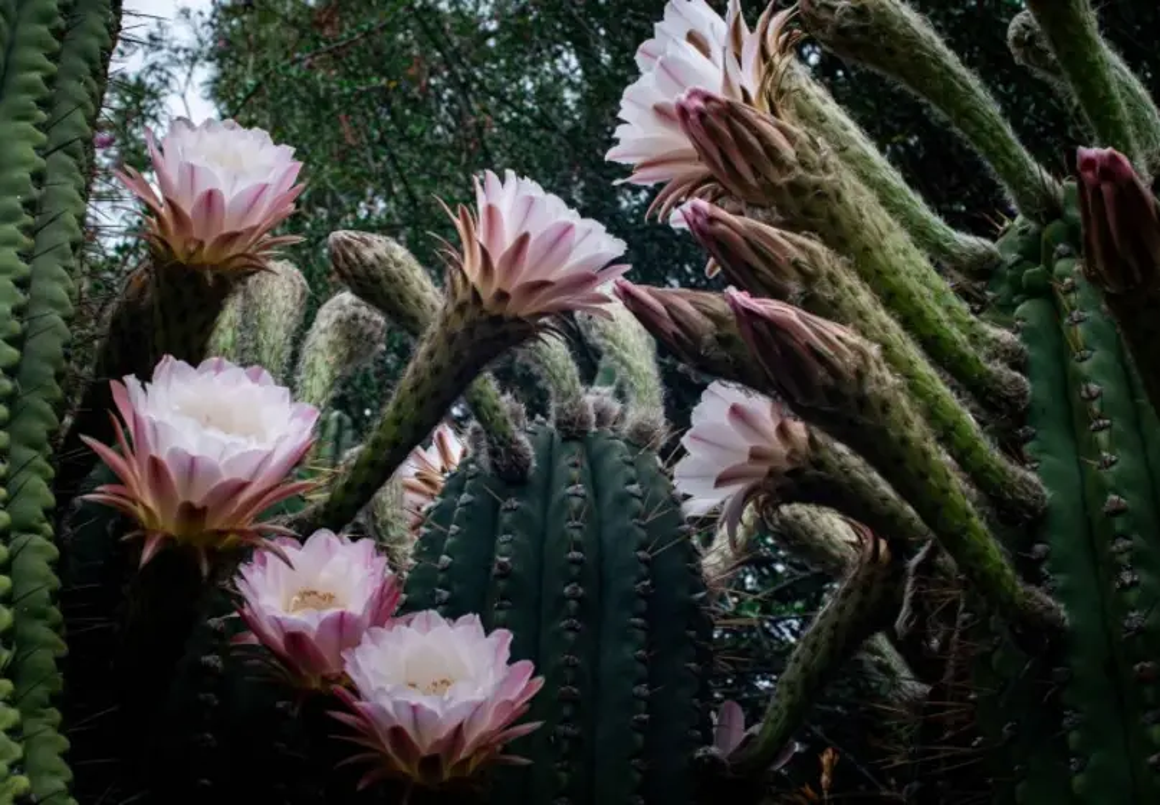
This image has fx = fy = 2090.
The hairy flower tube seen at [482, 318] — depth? approximately 0.973 m
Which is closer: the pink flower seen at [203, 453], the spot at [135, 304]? the pink flower seen at [203, 453]
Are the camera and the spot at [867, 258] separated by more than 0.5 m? yep
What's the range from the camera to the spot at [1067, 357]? approximately 0.946 m
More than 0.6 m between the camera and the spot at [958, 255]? yep
